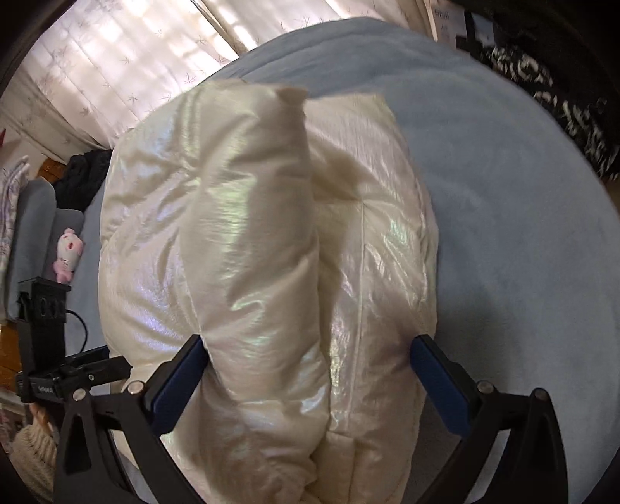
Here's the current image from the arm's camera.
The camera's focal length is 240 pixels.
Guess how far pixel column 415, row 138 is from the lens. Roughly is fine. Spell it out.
Nineteen centimetres.
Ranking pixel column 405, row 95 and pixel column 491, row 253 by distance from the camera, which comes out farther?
Pixel column 405, row 95.
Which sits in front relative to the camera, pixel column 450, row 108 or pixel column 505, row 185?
Pixel column 505, row 185.
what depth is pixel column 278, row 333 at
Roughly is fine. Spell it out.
Nine centimetres.
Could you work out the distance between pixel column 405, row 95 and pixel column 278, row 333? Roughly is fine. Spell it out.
Thirty-one centimetres.
